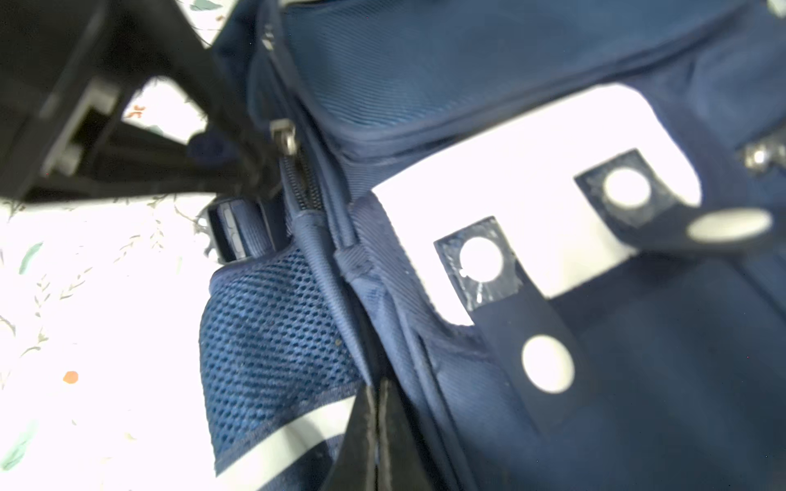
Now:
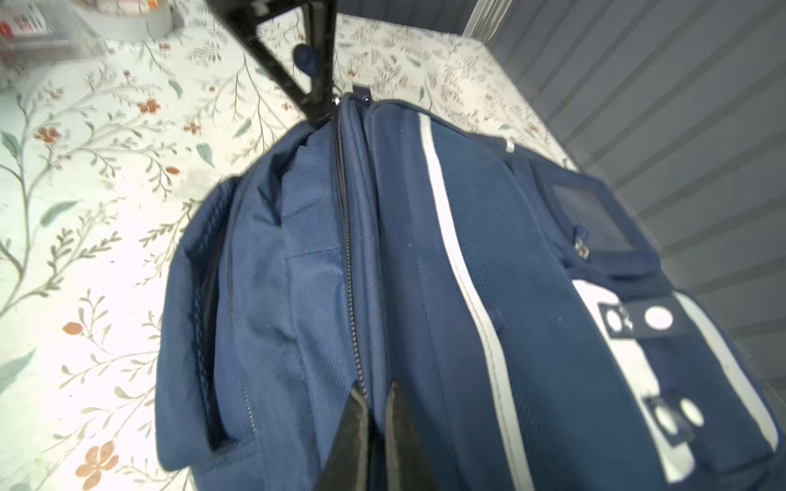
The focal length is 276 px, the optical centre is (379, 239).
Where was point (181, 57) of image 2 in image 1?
hidden
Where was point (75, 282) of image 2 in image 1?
[60, 327]
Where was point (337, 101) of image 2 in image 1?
moved
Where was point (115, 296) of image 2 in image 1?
[102, 332]
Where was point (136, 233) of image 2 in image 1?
[105, 255]
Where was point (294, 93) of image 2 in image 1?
moved
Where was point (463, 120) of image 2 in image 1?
out of view
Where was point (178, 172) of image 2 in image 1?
hidden
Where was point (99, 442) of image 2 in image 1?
out of view
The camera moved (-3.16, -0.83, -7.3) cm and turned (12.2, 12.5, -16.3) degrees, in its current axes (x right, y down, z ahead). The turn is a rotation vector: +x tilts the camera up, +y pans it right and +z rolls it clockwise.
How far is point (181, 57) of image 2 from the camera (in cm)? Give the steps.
Same point in image 1: hidden, so can't triangulate
Depth by eye ≈ 31.9 cm
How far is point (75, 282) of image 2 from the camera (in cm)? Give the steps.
Same point in image 1: (60, 327)
Lens distortion: small
Corrected for the turn = (60, 327) rotated by (-12.2, -12.5, 16.3) degrees = (-201, 292)
Shift in x = -201 - 75 = -276 px
Pixels from centre = -201 - 379 = -580 px
Depth = (focal length · move right - pixels from centre · move ahead) / shift = (276 · (-3.16) - (-580) · (-7.3)) / (-276) = (-872.16 - 4234) / (-276) = -5106.16 / (-276) = 18.5 cm
